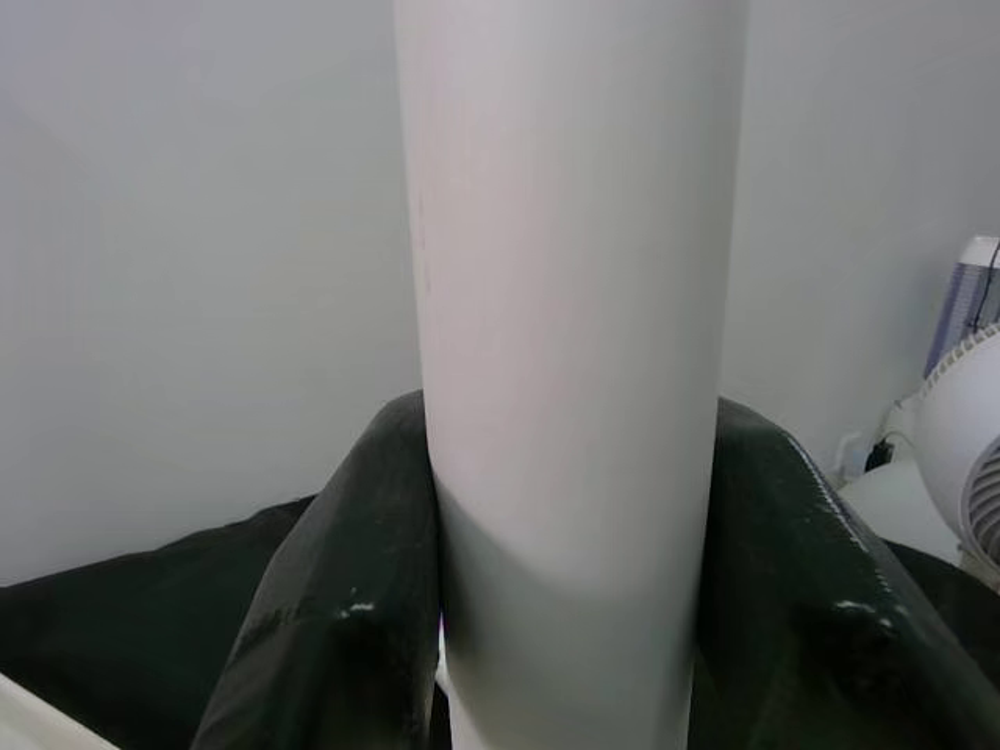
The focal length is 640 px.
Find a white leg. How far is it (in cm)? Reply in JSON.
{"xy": [571, 124], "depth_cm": 5.7}
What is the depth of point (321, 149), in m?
0.450
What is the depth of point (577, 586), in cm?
6.6
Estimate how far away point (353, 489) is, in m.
0.066
